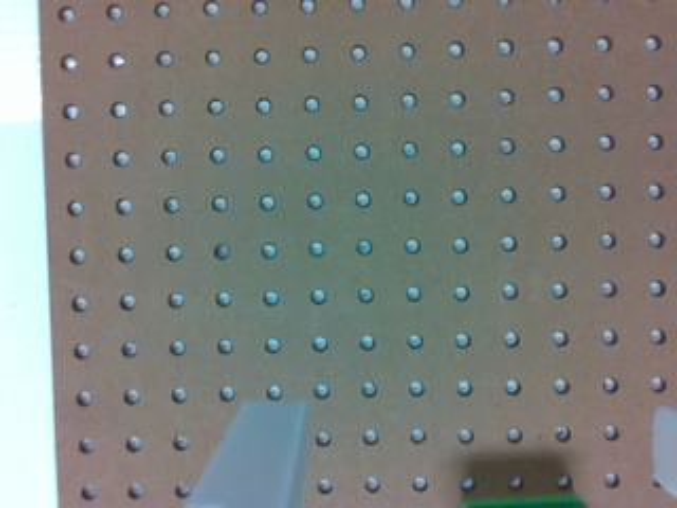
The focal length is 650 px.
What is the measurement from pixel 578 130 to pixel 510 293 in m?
0.092

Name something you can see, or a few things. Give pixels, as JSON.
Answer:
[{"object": "green block", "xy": [523, 500]}]

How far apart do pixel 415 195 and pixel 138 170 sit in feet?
0.483

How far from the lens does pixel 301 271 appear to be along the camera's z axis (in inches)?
13.58

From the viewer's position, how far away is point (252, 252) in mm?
345

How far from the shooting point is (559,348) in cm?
34.4

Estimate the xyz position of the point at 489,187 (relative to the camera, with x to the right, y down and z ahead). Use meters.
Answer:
(0.078, -0.034, 0.341)

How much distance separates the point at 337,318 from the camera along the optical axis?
0.345 meters

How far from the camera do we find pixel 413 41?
1.113 ft

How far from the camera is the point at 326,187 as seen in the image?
1.124 feet

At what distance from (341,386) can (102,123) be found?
188 mm

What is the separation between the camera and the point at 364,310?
34.5cm

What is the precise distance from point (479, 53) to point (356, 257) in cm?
12.3

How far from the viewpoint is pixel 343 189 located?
1.124 feet

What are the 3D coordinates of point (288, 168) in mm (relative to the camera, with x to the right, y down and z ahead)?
(-27, -45, 343)
